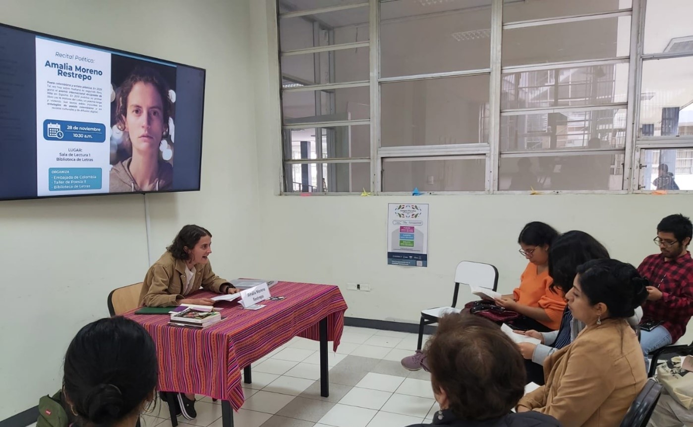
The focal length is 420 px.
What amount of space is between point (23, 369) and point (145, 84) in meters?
1.96

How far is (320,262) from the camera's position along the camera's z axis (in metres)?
4.29

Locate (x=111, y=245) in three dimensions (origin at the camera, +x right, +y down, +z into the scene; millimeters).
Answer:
(-1662, 226, 2996)

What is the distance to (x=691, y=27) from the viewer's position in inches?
126

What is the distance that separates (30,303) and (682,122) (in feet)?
15.2

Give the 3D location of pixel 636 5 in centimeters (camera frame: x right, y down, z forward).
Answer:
(223, -160, 326)

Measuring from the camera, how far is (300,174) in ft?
14.8

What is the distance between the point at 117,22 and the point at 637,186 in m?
4.10

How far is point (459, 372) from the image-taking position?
991 mm

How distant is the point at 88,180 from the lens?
271cm

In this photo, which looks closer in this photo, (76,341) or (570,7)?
(76,341)

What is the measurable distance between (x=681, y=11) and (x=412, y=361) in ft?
10.9

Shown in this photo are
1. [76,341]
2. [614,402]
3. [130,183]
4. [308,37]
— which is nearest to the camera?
[76,341]

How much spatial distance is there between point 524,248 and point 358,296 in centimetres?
201

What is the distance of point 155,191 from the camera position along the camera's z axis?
3205 millimetres

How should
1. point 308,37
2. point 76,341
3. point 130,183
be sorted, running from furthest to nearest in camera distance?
point 308,37 > point 130,183 > point 76,341

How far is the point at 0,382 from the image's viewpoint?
2.40 m

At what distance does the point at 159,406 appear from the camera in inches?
109

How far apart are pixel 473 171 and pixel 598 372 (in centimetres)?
270

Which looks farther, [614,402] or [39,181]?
[39,181]

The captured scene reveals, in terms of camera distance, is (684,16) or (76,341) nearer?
(76,341)

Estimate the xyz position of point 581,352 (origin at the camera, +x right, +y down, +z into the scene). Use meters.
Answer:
(0.75, 0.45, 1.36)

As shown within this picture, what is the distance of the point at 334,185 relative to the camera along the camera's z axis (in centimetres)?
440
